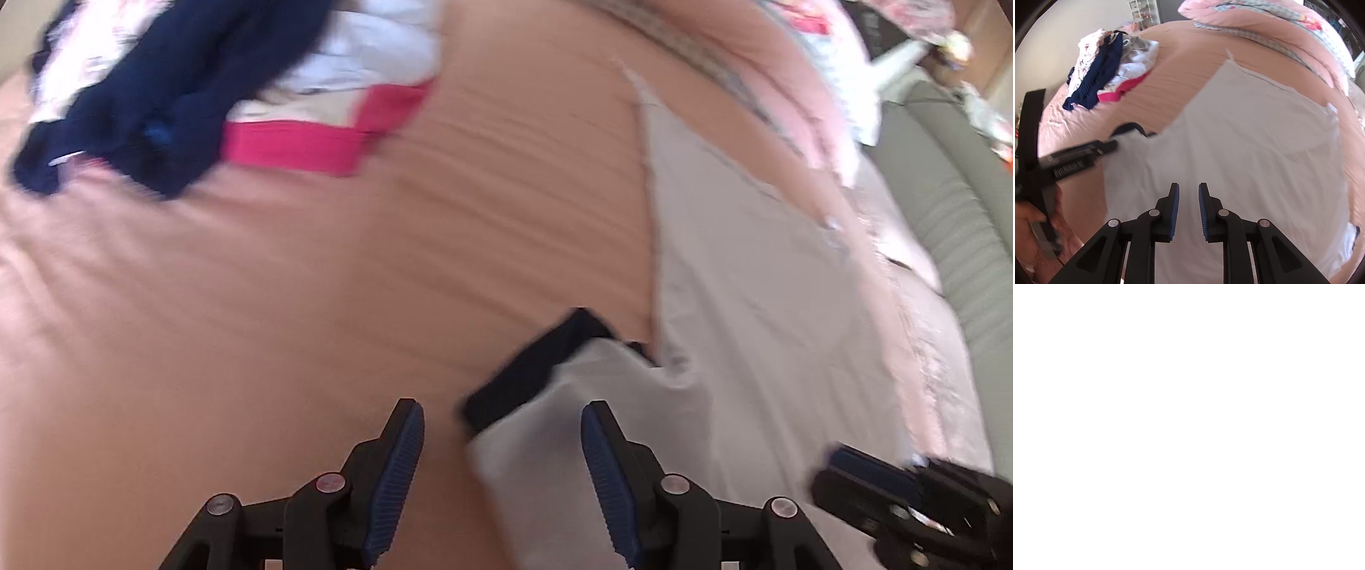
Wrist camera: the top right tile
(1) Work out how far the bed at (1185, 72) is from the camera's viewpoint. I need it in meters.
Solution: Somewhere near 0.287 meters.
(2) I'd like the distance from the camera to the white T-shirt at (1244, 153). I need it in meters.
Solution: Maybe 0.182 meters.
(3) what is distance of the spot at pixel (1126, 232) to the camera
I need it in meters.
Solution: That's 0.062 meters.
